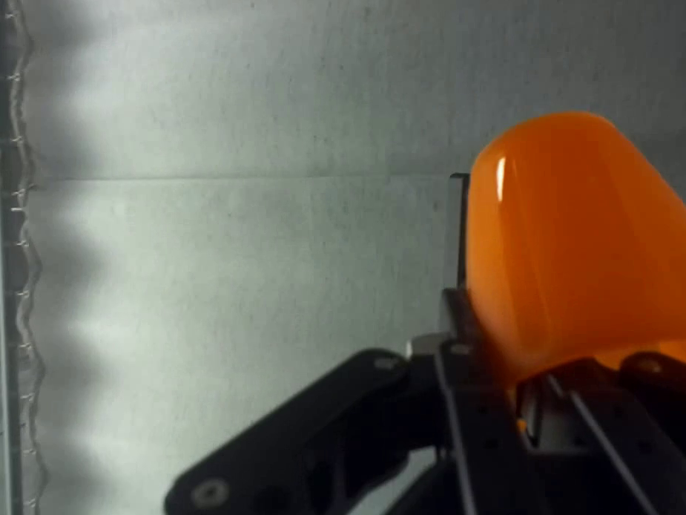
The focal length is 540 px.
Which would the camera see as farther away: pixel (x=125, y=86) or pixel (x=640, y=495)?

pixel (x=125, y=86)

the depth at pixel (x=130, y=245)?

~4.4 ft

Between pixel (x=351, y=83) and pixel (x=575, y=392), which is further from where the shot was taken?

pixel (x=351, y=83)

i need the depth for pixel (x=68, y=231)

~4.6 ft

Give an estimate of the distance between pixel (x=351, y=83) and pixel (x=68, y=231).

~2.7 ft

Based on this photo, what's the distance between pixel (x=640, y=495) and pixel (x=144, y=241)?

~4.4 ft

quick q: pixel (x=144, y=241) under 1.8 ft from the cam? Return a boolean.

false

